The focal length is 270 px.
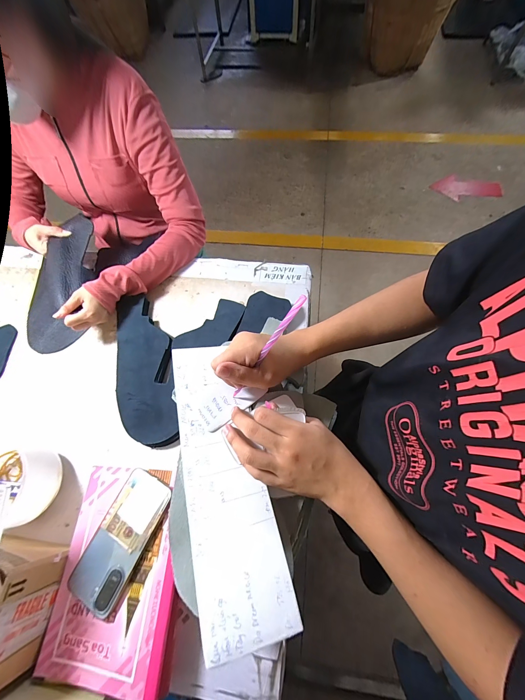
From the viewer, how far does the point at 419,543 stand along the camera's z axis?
273 mm

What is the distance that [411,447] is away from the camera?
0.935ft

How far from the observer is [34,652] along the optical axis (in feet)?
1.162

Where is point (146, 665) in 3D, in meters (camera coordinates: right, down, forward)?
(-0.142, 0.388, 0.332)

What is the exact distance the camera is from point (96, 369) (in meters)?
0.558

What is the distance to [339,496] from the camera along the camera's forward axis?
0.303m

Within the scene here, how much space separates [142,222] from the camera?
714mm

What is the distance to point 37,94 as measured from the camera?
0.505 m

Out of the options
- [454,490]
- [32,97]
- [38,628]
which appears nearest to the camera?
[454,490]

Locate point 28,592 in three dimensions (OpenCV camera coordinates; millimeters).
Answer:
(-292, 304, 339)

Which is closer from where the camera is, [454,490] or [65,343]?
[454,490]

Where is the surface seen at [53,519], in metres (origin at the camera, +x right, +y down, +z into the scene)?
(-0.347, 0.281, 0.449)

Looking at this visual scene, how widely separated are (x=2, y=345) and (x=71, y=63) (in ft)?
1.815

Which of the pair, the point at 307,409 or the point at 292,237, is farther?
the point at 292,237

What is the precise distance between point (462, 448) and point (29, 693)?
578 mm

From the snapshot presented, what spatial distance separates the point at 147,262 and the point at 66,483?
44.2cm

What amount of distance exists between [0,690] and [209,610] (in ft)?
1.033

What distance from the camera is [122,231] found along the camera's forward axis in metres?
0.742

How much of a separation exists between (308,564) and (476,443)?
1171 mm

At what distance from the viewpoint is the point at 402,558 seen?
0.889 feet

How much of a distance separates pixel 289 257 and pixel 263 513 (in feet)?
5.605

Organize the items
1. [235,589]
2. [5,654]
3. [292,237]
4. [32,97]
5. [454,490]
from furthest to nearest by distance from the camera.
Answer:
1. [292,237]
2. [32,97]
3. [5,654]
4. [235,589]
5. [454,490]

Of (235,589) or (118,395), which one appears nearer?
(235,589)
